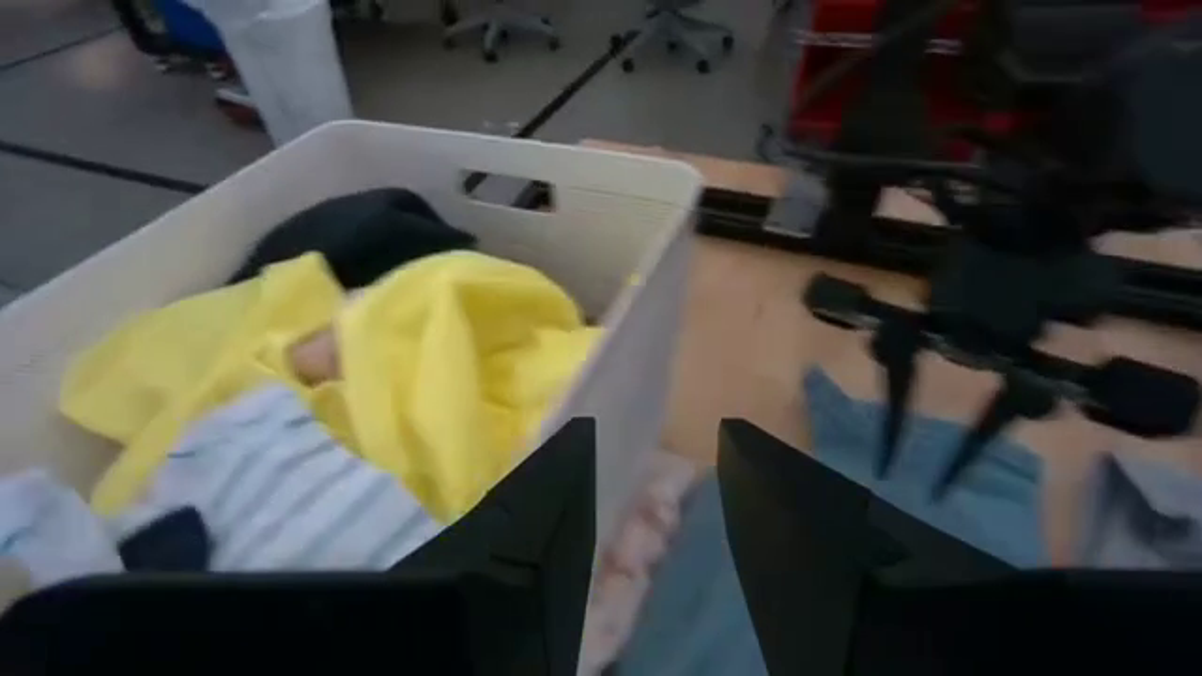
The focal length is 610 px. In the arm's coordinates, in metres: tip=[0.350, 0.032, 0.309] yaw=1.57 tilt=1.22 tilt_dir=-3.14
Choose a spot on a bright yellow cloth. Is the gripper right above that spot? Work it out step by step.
Bright yellow cloth: at (464, 337)
Spot straight below the gripper: below the image
Error right in the image ≈ -0.086 m
Error up in the image ≈ 0.177 m
Image right, in the arm's axes = (cos(yaw), sin(yaw)) = (cos(1.57), sin(1.57)) = (0.001, 1.000)
Image up, in the arm's axes = (-sin(yaw), cos(yaw)) = (-1.000, 0.001)
Move = error right × image right + error up × image up = -0.086 × (0.001, 1.000) + 0.177 × (-1.000, 0.001) = (-0.177, -0.086) m
Goal = tip + move = (0.350, 0.032) + (-0.177, -0.086) = (0.173, -0.054) m
Length of the move = √((-0.177)² + (-0.086)²) = 0.197 m
Lined up (within 0.02 m)? 0.197 ≥ 0.02, so no
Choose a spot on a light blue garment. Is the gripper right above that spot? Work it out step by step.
Light blue garment: at (986, 513)
Spot straight below the gripper: below the image
Error right in the image ≈ 0.241 m
Error up in the image ≈ 0.165 m
Image right, in the arm's axes = (cos(yaw), sin(yaw)) = (cos(1.57), sin(1.57)) = (0.001, 1.000)
Image up, in the arm's axes = (-sin(yaw), cos(yaw)) = (-1.000, 0.001)
Move = error right × image right + error up × image up = 0.241 × (0.001, 1.000) + 0.165 × (-1.000, 0.001) = (-0.165, 0.241) m
Goal = tip + move = (0.350, 0.032) + (-0.165, 0.241) = (0.185, 0.273) m
Length of the move = √((-0.165)² + 0.241²) = 0.292 m
Lined up (within 0.02 m)? 0.292 ≥ 0.02, so no
